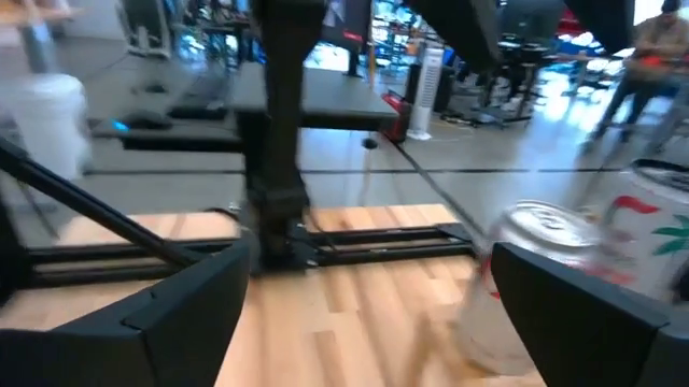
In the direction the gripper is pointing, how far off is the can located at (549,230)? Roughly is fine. 10 cm more.
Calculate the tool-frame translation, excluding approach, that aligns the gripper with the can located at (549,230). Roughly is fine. Move 12 cm to the right and 4 cm down.
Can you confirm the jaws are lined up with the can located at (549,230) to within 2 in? No
